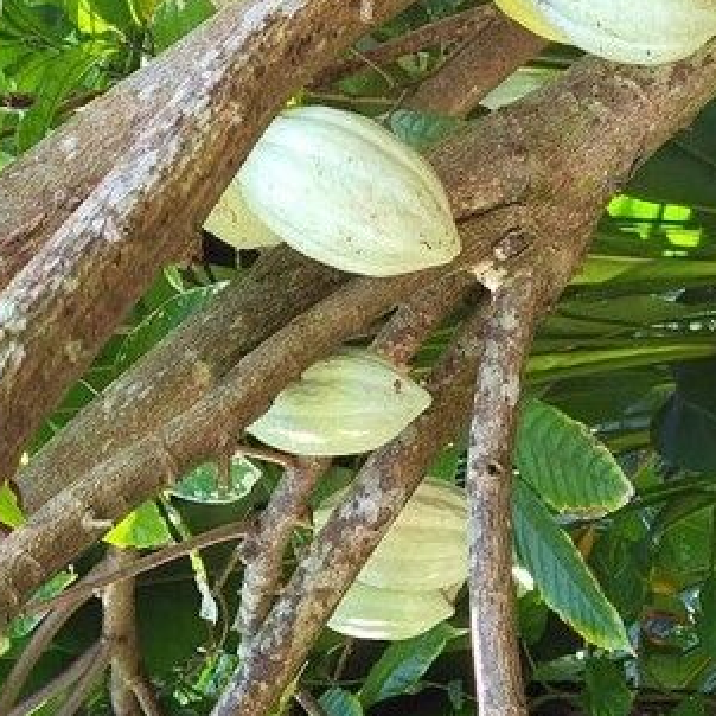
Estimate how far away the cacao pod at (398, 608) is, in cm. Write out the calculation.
Endpoints: (337, 605), (449, 618)
Actual span ≈ 4.7 cm
Span in the image = sqrt((449 - 337)^2 + (618 - 605)^2) = 113 px
Focal length ≈ 1820 px
Distance = focal length * actual span / span in the image = 1820 * 4.7 / 113 = 75.7 cm
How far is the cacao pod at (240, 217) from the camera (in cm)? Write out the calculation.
Endpoints: (228, 186), (275, 247)
Actual span ≈ 2.9 cm
Span in the image = sqrt((275 - 228)^2 + (247 - 186)^2) = 77 px
Distance = focal length * actual span / span in the image = 1820 * 2.9 / 77 = 68.5 cm
